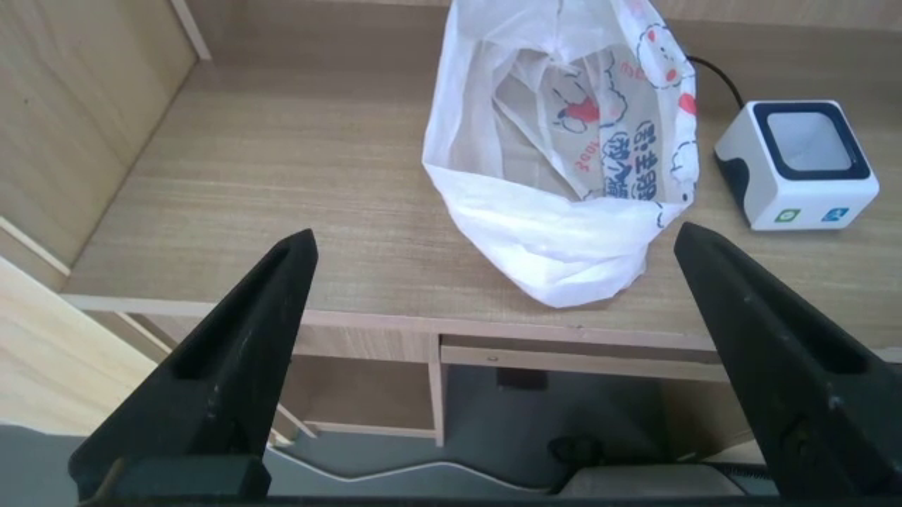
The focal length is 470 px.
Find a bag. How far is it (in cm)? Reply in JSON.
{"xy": [565, 168], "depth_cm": 45.6}
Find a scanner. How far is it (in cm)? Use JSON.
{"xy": [792, 161], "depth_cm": 40.2}
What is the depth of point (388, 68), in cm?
55.1
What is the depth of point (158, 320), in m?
0.454
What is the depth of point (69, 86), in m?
0.386
